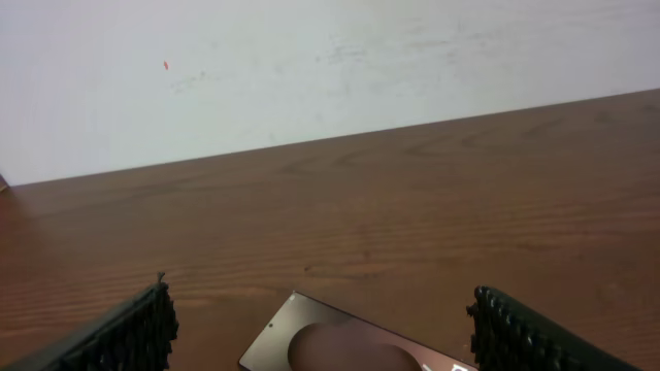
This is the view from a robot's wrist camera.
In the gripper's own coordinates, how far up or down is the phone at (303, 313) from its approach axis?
down: 5.9 inches
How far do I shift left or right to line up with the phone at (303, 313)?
left: 0.9 inches
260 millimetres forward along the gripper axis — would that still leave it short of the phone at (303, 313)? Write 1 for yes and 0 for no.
0
